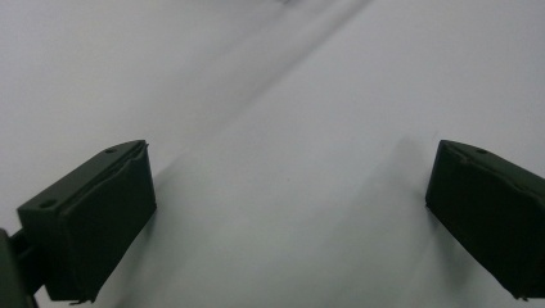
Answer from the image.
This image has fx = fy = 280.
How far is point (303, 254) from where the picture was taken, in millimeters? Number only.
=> 92
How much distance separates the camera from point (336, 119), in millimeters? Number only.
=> 112
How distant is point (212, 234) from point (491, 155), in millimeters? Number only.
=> 85
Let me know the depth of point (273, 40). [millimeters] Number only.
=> 127
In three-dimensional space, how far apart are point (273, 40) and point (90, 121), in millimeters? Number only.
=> 84
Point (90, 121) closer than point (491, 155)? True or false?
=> False.
